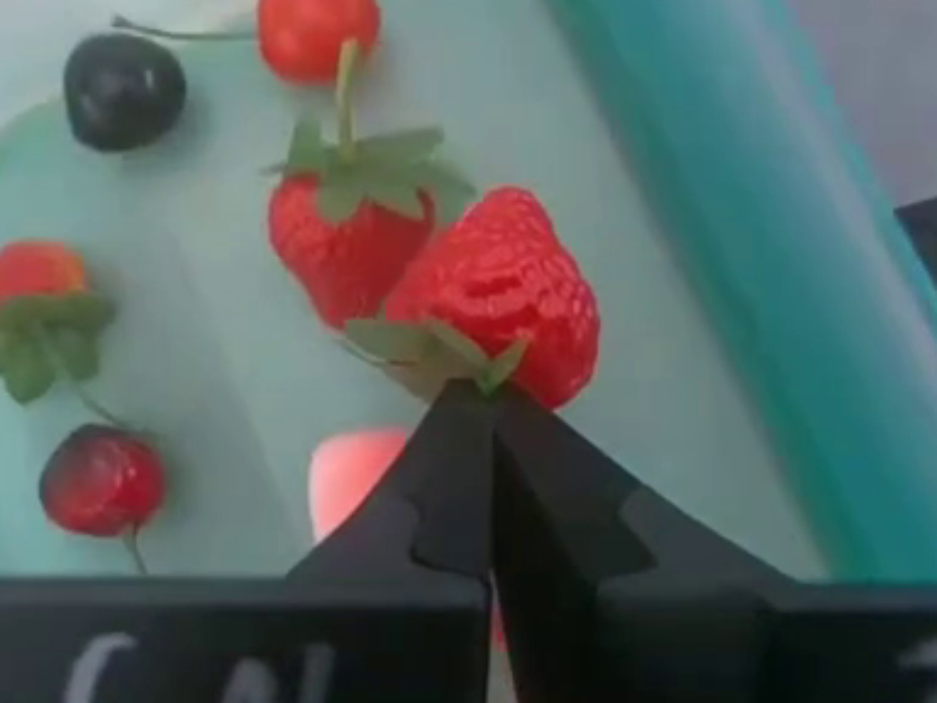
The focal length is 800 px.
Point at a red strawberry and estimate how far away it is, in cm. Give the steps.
Position in the image: (494, 296)
Opposite edges: (424, 248), (572, 397)
Size in pixels = √((572 - 424)² + (397 - 248)²) = 210 px
Actual size ≈ 3.0 cm
Depth = focal length · actual size / size in pixels = 800 · 3.0 / 210 = 11.4 cm
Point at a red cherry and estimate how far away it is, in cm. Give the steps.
Position in the image: (103, 479)
Opposite edges: (50, 457), (154, 510)
Size in pixels = √((154 - 50)² + (510 - 457)²) = 117 px
Actual size ≈ 2.4 cm
Depth = focal length · actual size / size in pixels = 800 · 2.4 / 117 = 16.4 cm
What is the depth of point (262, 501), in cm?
17.0
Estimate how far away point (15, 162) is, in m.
0.185
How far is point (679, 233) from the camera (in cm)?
16.1
